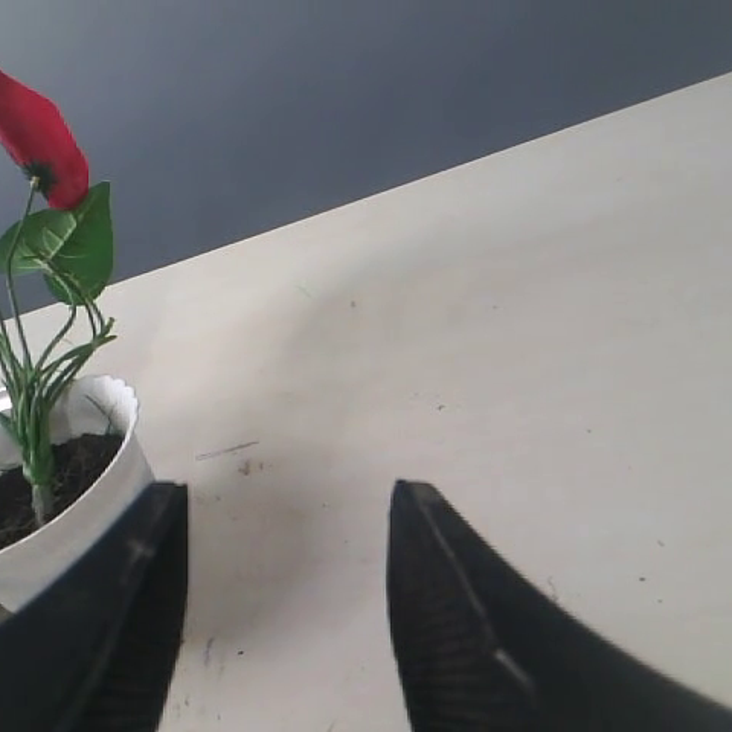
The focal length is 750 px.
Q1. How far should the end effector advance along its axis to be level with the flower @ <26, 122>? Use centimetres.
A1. Around 40.4 centimetres.

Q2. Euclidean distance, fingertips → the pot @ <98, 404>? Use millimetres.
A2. Around 300 millimetres.

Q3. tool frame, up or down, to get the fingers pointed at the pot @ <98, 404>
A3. Down.

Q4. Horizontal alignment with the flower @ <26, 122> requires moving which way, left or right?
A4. Left.

